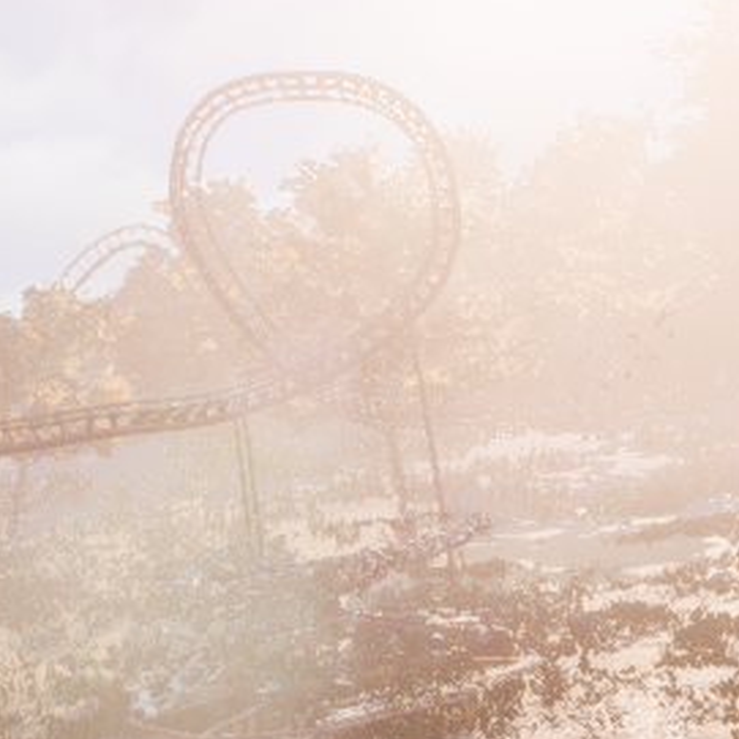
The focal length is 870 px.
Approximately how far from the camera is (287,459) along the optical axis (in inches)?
2845

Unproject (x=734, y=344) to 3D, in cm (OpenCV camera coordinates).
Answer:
(3195, -253, 7703)

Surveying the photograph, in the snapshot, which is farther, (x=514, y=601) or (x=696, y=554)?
(x=696, y=554)

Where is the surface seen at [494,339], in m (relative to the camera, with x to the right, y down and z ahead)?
(7.13, -1.95, 50.07)

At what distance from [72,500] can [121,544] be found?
38.6 ft

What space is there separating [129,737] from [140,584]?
2177cm

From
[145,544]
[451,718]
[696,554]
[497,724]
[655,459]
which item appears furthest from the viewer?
[655,459]

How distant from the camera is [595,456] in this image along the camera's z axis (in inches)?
2558

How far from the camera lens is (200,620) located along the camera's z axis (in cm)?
3853

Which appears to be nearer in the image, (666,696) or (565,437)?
(666,696)

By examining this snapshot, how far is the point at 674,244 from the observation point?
2863 inches

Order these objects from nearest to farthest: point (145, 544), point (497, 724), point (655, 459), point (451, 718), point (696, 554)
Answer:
point (497, 724) → point (451, 718) → point (696, 554) → point (145, 544) → point (655, 459)

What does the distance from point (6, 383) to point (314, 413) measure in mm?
20654

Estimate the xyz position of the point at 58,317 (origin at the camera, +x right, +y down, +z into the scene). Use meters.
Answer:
(-18.87, -3.37, 52.62)

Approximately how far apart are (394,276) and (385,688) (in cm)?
2790

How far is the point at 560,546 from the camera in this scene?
1647 inches

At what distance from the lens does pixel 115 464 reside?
74124 millimetres

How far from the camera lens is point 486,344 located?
160 ft

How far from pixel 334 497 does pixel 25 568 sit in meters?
18.7

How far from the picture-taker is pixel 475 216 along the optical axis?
5159 centimetres

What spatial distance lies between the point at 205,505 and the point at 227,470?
13506mm

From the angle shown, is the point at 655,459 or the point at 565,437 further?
the point at 565,437

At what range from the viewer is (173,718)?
2673 centimetres
